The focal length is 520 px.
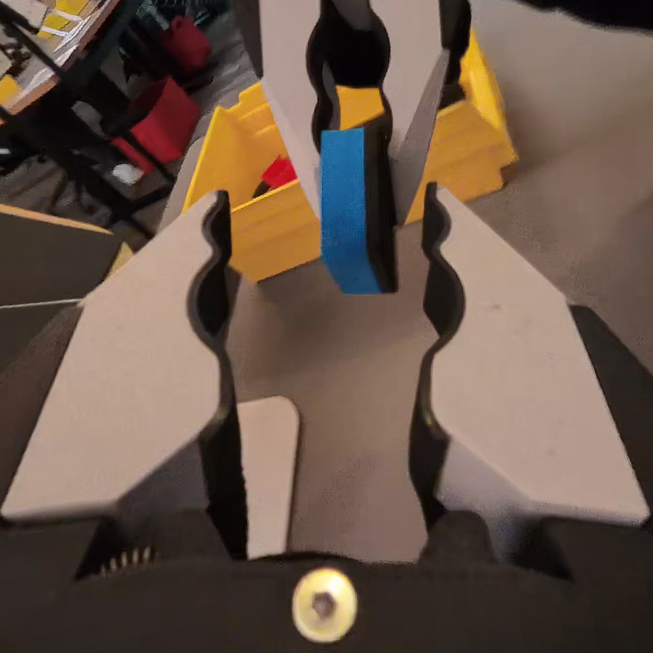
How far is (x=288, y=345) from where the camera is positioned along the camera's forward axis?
46.6 cm

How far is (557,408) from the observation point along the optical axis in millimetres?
76

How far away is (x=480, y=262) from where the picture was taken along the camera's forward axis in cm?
10.1

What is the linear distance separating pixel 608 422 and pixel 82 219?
3.280m

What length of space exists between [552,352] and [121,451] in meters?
0.065

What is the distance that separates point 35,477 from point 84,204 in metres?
3.257

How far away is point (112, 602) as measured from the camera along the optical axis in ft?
0.178

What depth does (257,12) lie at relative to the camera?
0.183m

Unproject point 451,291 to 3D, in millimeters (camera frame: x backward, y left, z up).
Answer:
(-97, -23, 8)

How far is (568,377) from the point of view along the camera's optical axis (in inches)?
3.15

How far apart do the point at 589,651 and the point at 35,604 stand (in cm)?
5.3

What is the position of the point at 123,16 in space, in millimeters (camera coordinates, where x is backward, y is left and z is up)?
(-2379, 1016, 1567)

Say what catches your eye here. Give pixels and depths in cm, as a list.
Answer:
- block (356, 211): 16.2 cm
- yellow bin (279, 228): 45.7 cm

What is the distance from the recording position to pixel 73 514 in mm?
65

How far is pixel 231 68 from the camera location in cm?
297.0
